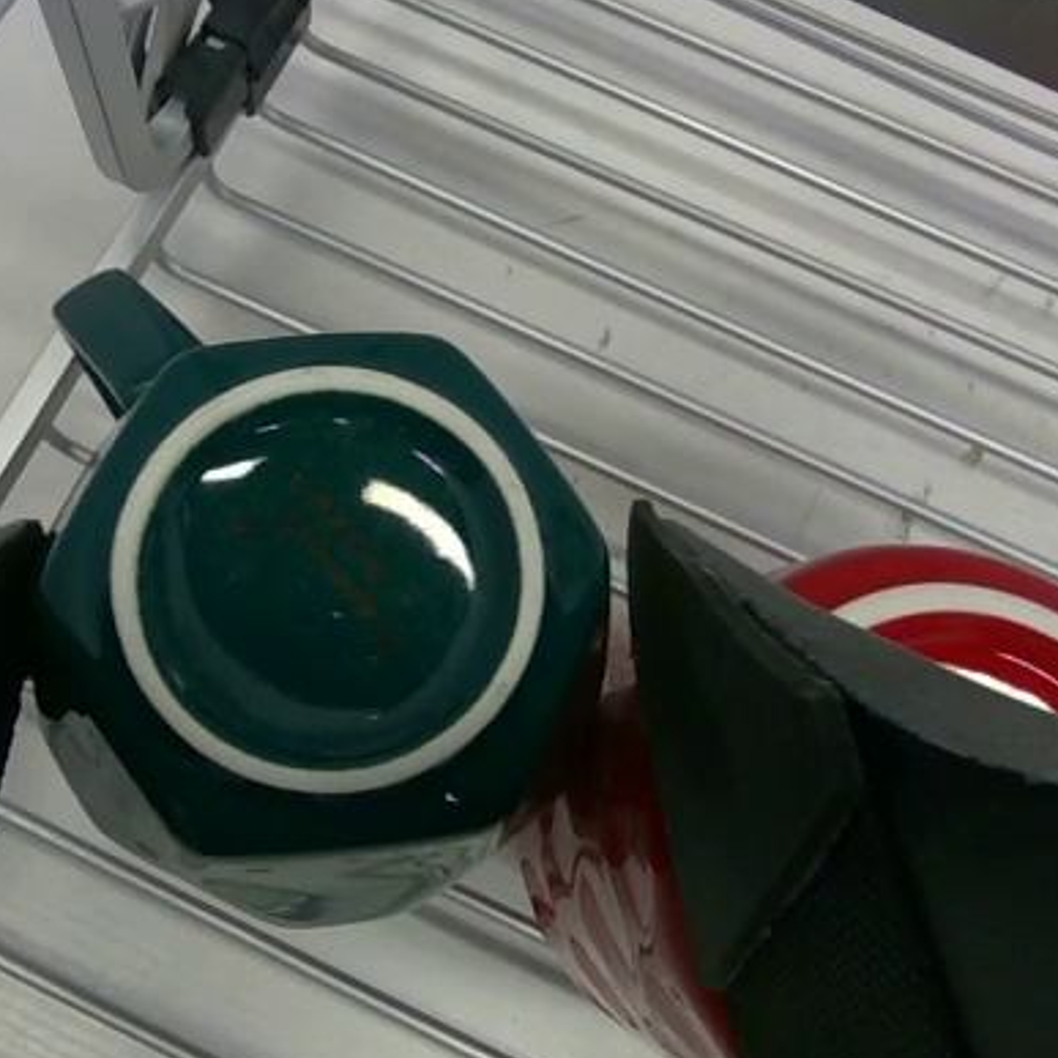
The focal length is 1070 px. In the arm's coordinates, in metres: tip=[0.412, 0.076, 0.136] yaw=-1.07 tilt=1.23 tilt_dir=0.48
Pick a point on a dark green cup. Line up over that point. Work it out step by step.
Dark green cup: at (323, 556)
Spot straight below the gripper: (335, 602)
Gap right in the picture ≈ -0.001 m
Gap up in the picture ≈ -0.003 m
Picture right, in the arm's axes = (cos(yaw), sin(yaw)) = (cos(-1.07), sin(-1.07)) = (0.480, -0.877)
Picture up, in the arm's axes = (-sin(yaw), cos(yaw)) = (0.877, 0.480)
Move = gap right × picture right + gap up × picture up = -0.001 × (0.480, -0.877) + (-0.003) × (0.877, 0.480) = (-0.003, -0.001) m
Target = tip + move = (0.412, 0.076) + (-0.003, -0.001) = (0.409, 0.075) m
Distance to move = √((-0.003)² + (-0.001)²) = 0.003 m
Lined up already (within 0.02 m)? 0.003 < 0.02, so yes
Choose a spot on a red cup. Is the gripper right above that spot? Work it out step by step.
Red cup: at (993, 635)
Spot straight below the gripper: (335, 602)
Gap right in the picture ≈ 0.089 m
Gap up in the picture ≈ -0.006 m
Picture right, in the arm's axes = (cos(yaw), sin(yaw)) = (cos(-1.07), sin(-1.07)) = (0.480, -0.877)
Picture up, in the arm's axes = (-sin(yaw), cos(yaw)) = (0.877, 0.480)
Move = gap right × picture right + gap up × picture up = 0.089 × (0.480, -0.877) + (-0.006) × (0.877, 0.480) = (0.037, -0.081) m
Target = tip + move = (0.412, 0.076) + (0.037, -0.081) = (0.449, -0.005) m
Distance to move = √(0.037² + (-0.081)²) = 0.089 m
Lined up (within 0.02 m)? 0.089 ≥ 0.02, so no
